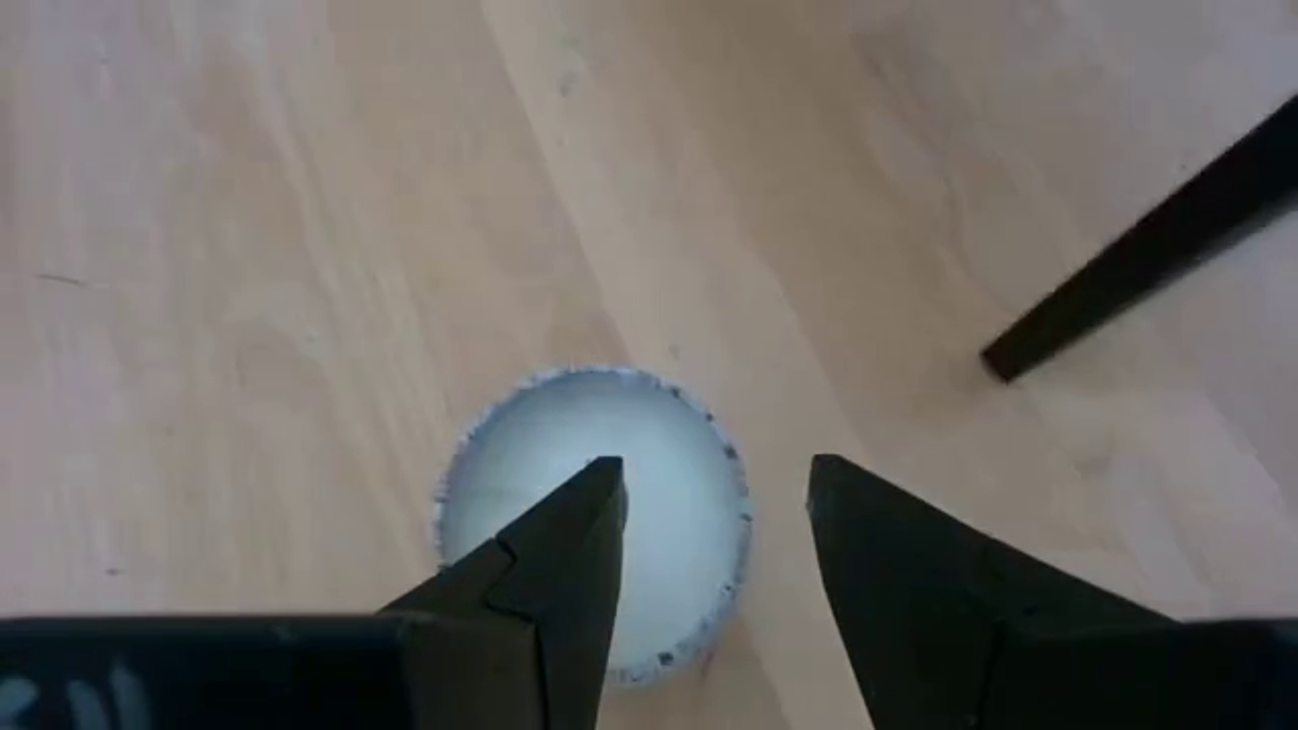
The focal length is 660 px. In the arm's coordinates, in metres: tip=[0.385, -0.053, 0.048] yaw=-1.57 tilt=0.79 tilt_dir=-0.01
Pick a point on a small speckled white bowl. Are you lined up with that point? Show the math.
Small speckled white bowl: at (678, 512)
Spot straight below the gripper: (705, 506)
Gap right in the picture ≈ -0.005 m
Gap up in the picture ≈ -0.001 m
Picture right, in the arm's axes = (cos(yaw), sin(yaw)) = (cos(-1.57), sin(-1.57)) = (0.001, -1.000)
Picture up, in the arm's axes = (-sin(yaw), cos(yaw)) = (1.000, 0.001)
Move = gap right * picture right + gap up * picture up = -0.005 * (0.001, -1.000) + (-0.001) * (1.000, 0.001) = (-0.001, 0.005) m
Target = tip + move = (0.385, -0.053) + (-0.001, 0.005) = (0.384, -0.048) m
Length of the move = sqrt((-0.001)^2 + 0.005^2) = 0.005 m
Lined up (within 0.02 m)? 0.005 < 0.02, so yes
